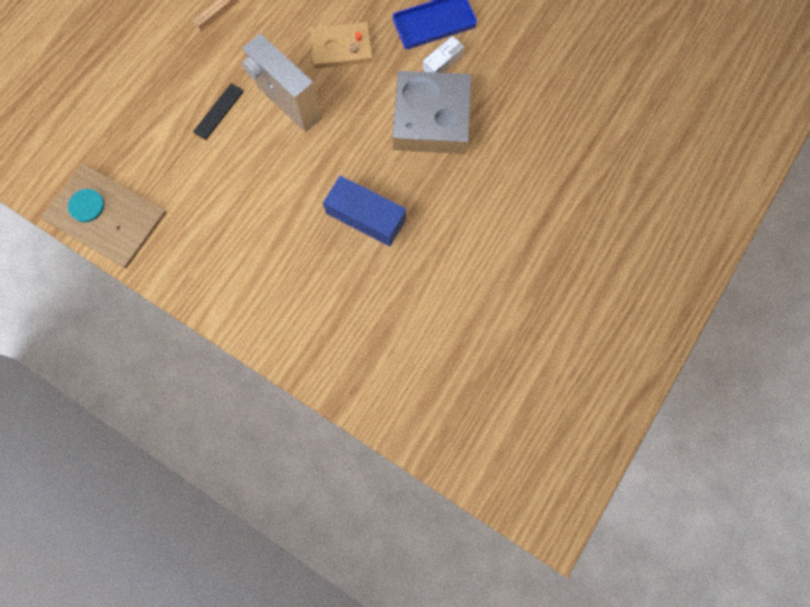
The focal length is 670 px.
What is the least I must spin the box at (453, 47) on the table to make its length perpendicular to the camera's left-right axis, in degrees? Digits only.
48

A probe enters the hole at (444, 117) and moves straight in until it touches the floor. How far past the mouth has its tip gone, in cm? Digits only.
1.6

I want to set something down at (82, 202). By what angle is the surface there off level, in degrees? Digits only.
0

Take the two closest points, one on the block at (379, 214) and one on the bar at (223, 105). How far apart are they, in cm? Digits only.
19.0

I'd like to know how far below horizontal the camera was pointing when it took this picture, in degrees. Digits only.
75

